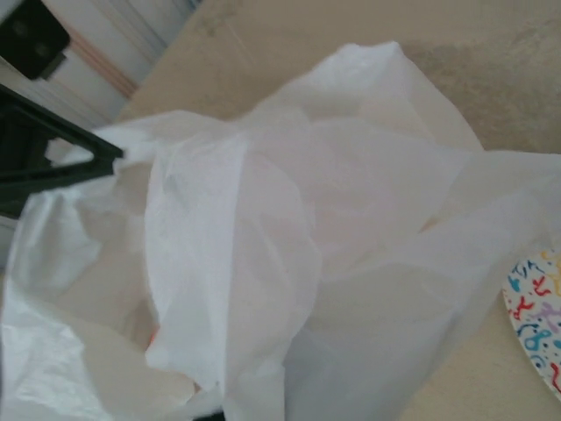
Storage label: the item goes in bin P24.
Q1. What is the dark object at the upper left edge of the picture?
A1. It is part of a black gripper.

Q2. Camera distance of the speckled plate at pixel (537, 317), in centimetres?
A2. 23.9

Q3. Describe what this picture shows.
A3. A crumpled white plastic bag sits on a beige surface, with a dark gripper at the left and part of a colourfully patterned item at the right edge.

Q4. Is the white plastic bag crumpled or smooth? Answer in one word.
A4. Crumpled

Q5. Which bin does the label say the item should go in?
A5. Bin P24

